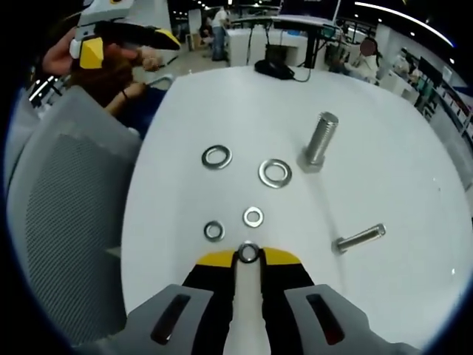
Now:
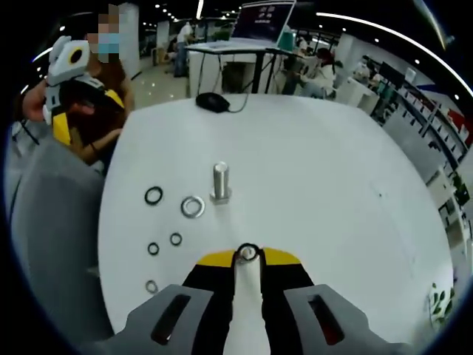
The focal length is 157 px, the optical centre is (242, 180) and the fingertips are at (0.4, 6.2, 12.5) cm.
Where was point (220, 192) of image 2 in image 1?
[314, 154]
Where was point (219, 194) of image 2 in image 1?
[312, 156]
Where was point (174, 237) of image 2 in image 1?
[249, 213]
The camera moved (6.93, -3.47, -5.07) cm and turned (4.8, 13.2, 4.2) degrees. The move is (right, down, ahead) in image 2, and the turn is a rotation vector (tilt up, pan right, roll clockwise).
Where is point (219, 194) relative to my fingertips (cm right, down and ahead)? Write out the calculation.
Match in image 1: (312, 156)
Lens distortion: too large to triangulate
Depth by eye ≈ 21.8 cm
Right of the camera = (x − centre x) × depth / focal length = (219 − 242) × 21.8 / 157 = -3.2 cm
Down from the camera = (y − centre y) × depth / focal length = (194 − 180) × 21.8 / 157 = 1.9 cm
From the fingertips = (right, down, depth) − fingertips = (-3.2, 1.9, 21.8) − (0.4, 6.2, 12.5) = (-3.6, -4.3, 9.3) cm
Between the fingers? no
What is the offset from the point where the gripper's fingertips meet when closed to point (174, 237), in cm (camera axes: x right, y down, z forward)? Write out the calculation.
Match in image 1: (249, 213)
Lens distortion: too large to triangulate
Depth by eye ≈ 19.0 cm
Right of the camera ≈ -9.4 cm
Down from the camera ≈ 7.9 cm
From the fingertips = (right, down, depth) − fingertips = (-9.4, 7.9, 19.0) − (0.4, 6.2, 12.5) = (-9.8, 1.7, 6.5) cm
Between the fingers? no
